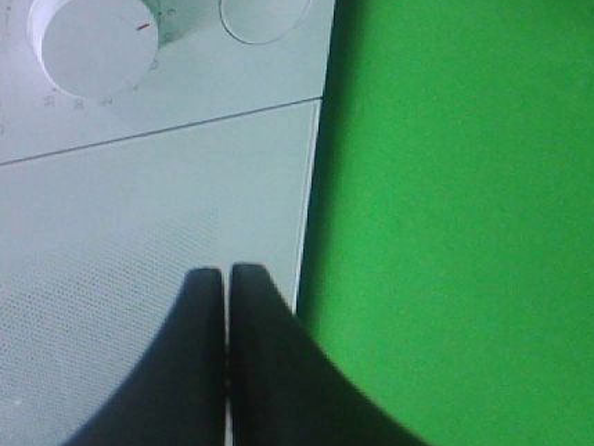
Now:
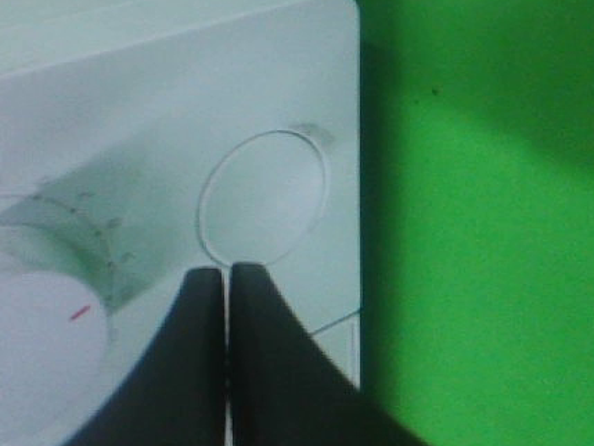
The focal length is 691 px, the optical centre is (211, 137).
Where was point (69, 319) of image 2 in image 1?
[137, 28]
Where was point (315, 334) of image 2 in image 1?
[288, 106]
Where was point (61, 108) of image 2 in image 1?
out of view
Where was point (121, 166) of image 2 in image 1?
out of view
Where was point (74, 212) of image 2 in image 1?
out of view
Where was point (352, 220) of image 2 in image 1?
[325, 26]
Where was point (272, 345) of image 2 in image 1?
on the gripper
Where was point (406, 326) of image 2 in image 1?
[353, 116]
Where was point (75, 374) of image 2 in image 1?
[130, 67]
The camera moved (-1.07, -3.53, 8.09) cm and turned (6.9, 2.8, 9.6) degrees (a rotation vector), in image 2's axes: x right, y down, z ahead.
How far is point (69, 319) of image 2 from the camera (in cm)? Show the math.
In image 1: (137, 28)
Lens distortion: small
Corrected for the turn = (137, 28) rotated by (-6.9, -2.8, -9.6) degrees = (94, 128)
Disparity in y = 128 - 319 = -191 px
Pixels from centre = 128 - 137 = -9 px
Depth = (focal length × move down - pixels from centre × move ahead) / disparity = (691 × (-3.53) - (-9) × 8.09) / (-191) = (-2439.23 - (-72.81)) / (-191) = -2366.42 / (-191) = 12.4 cm
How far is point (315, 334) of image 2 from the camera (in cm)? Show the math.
In image 1: (288, 106)
Lens distortion: small
Corrected for the turn = (288, 106) rotated by (-6.9, -2.8, -9.6) degrees = (255, 179)
Disparity in y = 179 - 334 = -155 px
Pixels from centre = 179 - 137 = 42 px
Depth = (focal length × move down - pixels from centre × move ahead) / disparity = (691 × (-3.53) - 42 × 8.09) / (-155) = (-2439.23 - 339.78) / (-155) = -2779.01 / (-155) = 17.9 cm
